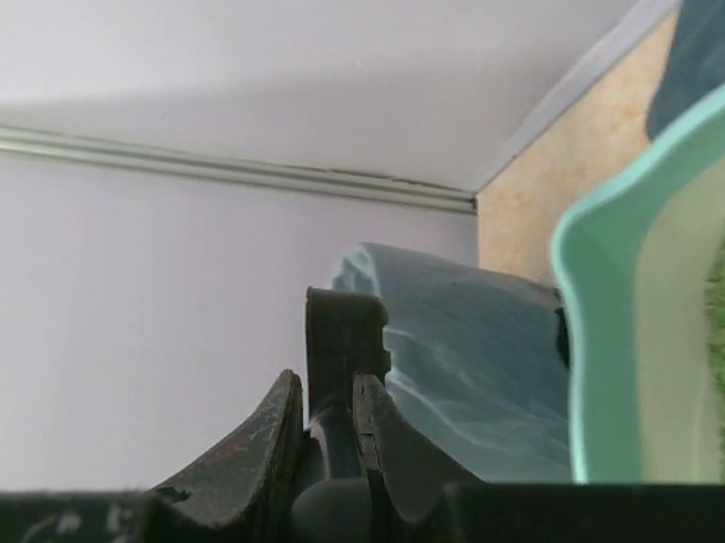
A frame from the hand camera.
Q: I'd like the distance from the camera to the scoop at column 346, row 347. (Unit: inches)
A: 7.1
Q: How far away does the spot at column 202, row 242 sit from the point where this was shot? (Unit: inches)
A: 33.7
Q: Estimate how far from the lens the spot at column 15, row 46 is. (Unit: inches)
A: 26.0
Q: How far into the scene is the spot at column 655, row 477, counting from the camera? (Unit: inches)
A: 15.4
